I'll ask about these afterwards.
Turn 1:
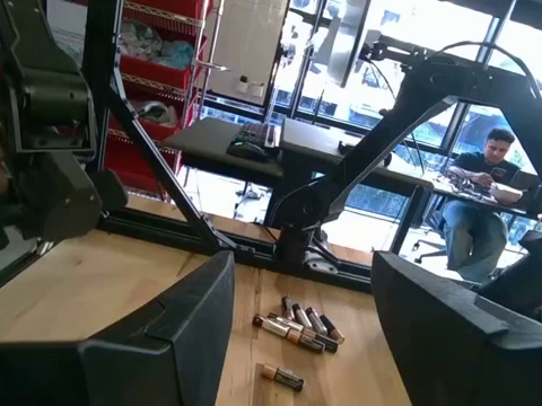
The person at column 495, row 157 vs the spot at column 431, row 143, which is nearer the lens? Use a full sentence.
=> In the depth comparison of the person at column 495, row 157 and the spot at column 431, row 143, the closer one is the person at column 495, row 157.
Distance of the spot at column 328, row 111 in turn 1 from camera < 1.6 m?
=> no
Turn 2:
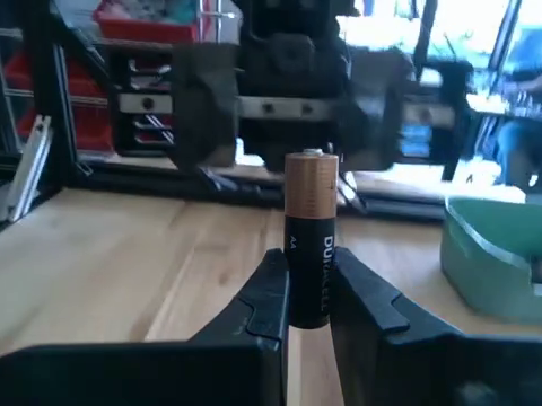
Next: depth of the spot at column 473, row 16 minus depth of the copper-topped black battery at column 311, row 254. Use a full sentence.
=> Measured from the camera, the spot at column 473, row 16 sits behind the copper-topped black battery at column 311, row 254 by 2.82 m.
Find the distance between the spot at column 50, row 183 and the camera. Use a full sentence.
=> In this image, the depth of the spot at column 50, row 183 is roughly 0.53 m.
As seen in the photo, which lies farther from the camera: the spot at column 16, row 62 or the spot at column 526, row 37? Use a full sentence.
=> Looking at the spot at column 16, row 62 and the spot at column 526, row 37, the one further back is the spot at column 526, row 37.
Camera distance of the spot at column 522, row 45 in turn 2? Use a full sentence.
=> The spot at column 522, row 45 in turn 2 has a depth from the camera of 2.88 m.
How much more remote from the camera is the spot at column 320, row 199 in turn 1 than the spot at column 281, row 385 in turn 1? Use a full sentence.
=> The difference in camera distance, the spot at column 320, row 199 in turn 1 minus the spot at column 281, row 385 in turn 1, is 0.18 m.
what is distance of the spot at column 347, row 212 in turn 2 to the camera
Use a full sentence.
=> In camera coordinates, the spot at column 347, row 212 in turn 2 has a depth of 0.54 m.
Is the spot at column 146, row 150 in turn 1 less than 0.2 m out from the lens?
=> no
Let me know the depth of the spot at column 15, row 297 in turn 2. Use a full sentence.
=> The spot at column 15, row 297 in turn 2 sits 0.34 m from the camera.
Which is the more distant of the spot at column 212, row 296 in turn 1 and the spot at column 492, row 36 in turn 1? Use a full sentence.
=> For the spot at column 212, row 296 in turn 1 versus the spot at column 492, row 36 in turn 1, the deeper object is the spot at column 492, row 36 in turn 1.
